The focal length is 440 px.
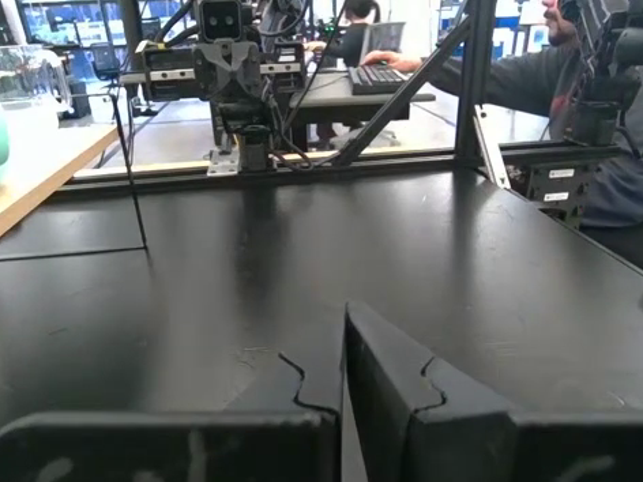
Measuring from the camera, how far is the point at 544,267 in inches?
18.07

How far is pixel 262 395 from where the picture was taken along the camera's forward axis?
0.200 ft

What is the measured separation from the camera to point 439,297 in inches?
16.39

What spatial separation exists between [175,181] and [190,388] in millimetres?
497

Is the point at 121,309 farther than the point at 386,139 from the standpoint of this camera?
No

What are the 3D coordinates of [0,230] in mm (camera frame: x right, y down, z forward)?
(-191, -6, 252)

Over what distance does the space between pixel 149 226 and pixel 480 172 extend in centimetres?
53.8

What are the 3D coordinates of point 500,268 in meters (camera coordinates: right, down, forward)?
(0.184, 0.029, 0.460)

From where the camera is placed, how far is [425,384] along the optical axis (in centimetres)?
6.5

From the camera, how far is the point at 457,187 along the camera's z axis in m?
0.69

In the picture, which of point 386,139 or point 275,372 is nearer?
point 275,372

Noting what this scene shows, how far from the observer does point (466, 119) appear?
763mm

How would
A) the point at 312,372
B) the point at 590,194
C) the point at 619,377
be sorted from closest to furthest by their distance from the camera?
1. the point at 312,372
2. the point at 619,377
3. the point at 590,194

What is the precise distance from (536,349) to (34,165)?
0.42m

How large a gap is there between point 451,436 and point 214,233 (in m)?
0.54

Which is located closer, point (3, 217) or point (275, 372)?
point (275, 372)

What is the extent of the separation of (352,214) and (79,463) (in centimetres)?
57.8

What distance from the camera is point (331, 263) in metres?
0.48

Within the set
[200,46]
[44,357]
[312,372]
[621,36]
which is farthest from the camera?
[621,36]

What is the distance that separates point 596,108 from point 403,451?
0.93 meters

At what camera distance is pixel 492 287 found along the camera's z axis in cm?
42.8

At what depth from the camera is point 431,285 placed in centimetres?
43.7

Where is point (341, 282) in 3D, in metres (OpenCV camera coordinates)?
(0.019, 0.042, 0.447)
